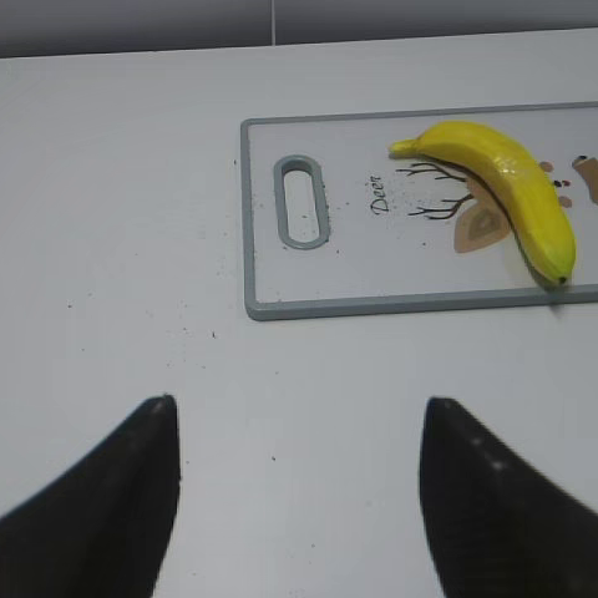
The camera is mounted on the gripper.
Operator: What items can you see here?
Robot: A banana, a cutting board, a white table and two dark gripper fingers.
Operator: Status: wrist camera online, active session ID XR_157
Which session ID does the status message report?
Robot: XR_157
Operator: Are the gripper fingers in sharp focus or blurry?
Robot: Blurry.
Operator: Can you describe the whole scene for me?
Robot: A yellow banana rests on a pale cutting board with a grey rim, a slot handle and a deer drawing. The board lies on a white tabletop dotted with small dark specks. Two dark gripper fingers reach in from the bottom corners.
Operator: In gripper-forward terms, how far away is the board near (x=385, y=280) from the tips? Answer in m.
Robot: 0.306 m
